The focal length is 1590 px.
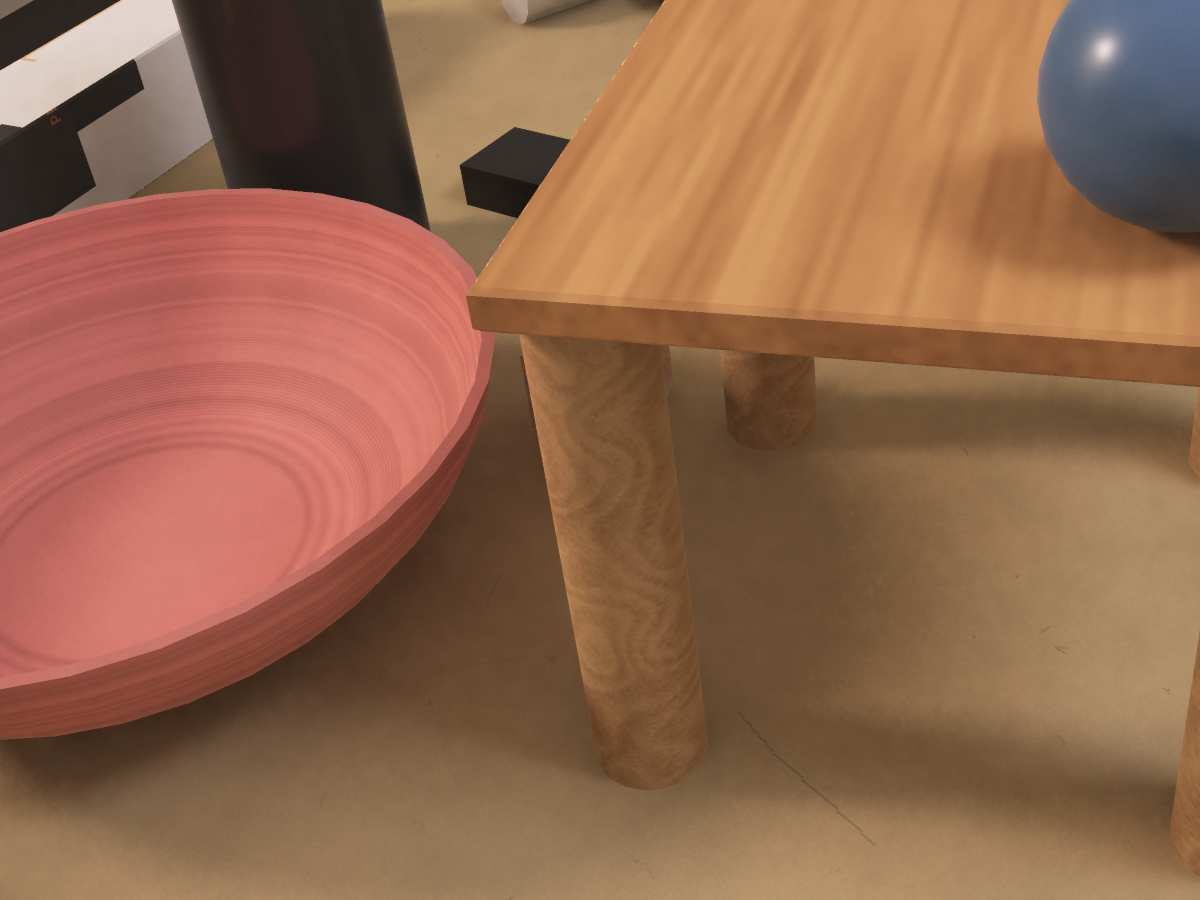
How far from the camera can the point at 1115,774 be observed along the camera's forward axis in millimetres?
291

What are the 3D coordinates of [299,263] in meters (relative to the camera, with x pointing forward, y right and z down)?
(0.411, -0.078, -0.048)

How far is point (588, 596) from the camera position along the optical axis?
27.3 cm

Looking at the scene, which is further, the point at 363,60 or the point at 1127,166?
the point at 363,60

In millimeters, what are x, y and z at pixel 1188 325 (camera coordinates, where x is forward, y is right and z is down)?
(207, 77, -16)

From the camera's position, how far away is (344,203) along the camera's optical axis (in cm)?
40.0

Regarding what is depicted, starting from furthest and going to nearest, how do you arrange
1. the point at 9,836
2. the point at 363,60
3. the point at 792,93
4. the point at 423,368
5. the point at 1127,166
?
the point at 363,60 → the point at 423,368 → the point at 9,836 → the point at 792,93 → the point at 1127,166

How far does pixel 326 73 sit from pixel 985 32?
0.187 meters

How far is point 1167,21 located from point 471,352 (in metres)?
0.190

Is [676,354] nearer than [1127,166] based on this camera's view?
No

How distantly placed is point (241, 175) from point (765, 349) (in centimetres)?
24.1

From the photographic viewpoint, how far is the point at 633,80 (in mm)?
286

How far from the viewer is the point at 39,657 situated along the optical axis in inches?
13.61

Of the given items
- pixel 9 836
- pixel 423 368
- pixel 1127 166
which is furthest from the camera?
pixel 423 368

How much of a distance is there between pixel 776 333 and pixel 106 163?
0.351 m

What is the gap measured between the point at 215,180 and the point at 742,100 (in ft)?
0.977

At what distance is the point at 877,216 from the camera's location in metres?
0.238

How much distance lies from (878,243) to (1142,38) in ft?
0.155

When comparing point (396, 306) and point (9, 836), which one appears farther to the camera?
point (396, 306)

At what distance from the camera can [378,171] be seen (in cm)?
43.0

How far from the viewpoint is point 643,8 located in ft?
1.966

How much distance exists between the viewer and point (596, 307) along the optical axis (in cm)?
23.1

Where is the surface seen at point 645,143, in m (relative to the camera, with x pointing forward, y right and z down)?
(0.266, 0.008, -0.051)
